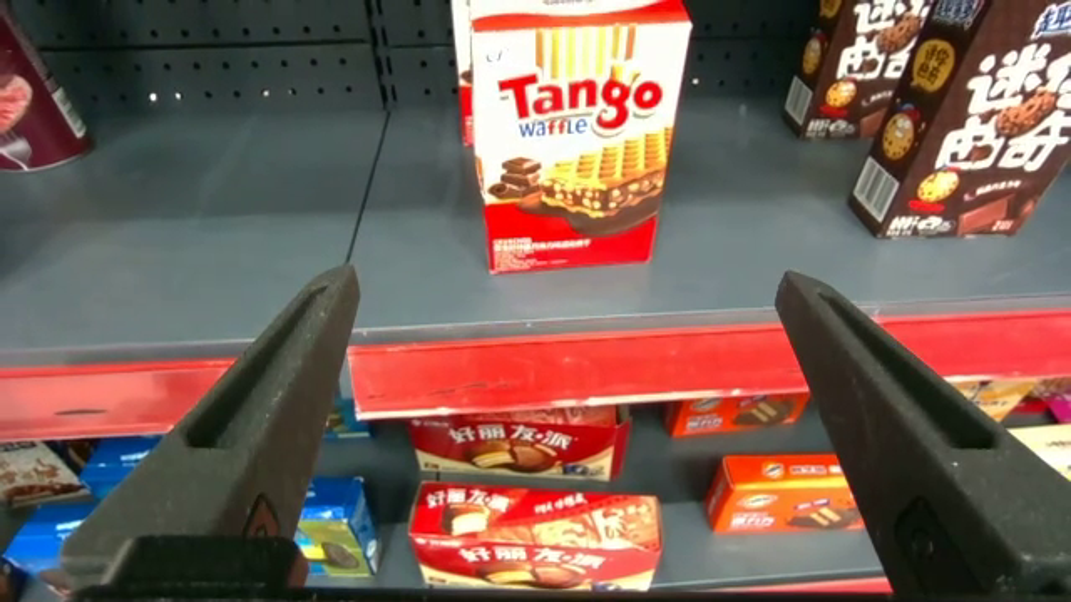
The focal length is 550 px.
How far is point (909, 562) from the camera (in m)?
0.079
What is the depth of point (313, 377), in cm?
9.6
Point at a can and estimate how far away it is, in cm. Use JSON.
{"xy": [42, 126], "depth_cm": 38.7}
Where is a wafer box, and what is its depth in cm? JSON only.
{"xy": [578, 66], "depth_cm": 24.4}
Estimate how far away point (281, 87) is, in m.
0.459
